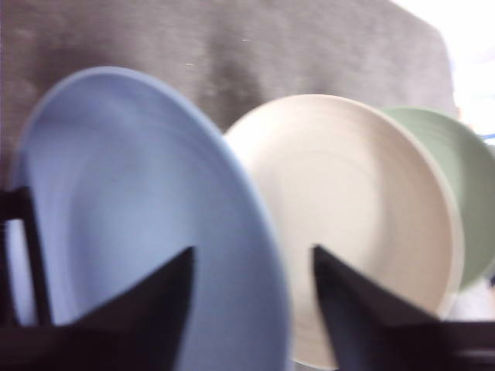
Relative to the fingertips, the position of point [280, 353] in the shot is lower.
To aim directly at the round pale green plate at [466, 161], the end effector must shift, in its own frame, down.
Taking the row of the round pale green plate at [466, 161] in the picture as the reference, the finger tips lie below it.
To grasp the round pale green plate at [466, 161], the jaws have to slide right.
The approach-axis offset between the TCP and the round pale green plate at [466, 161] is 21.2 cm.
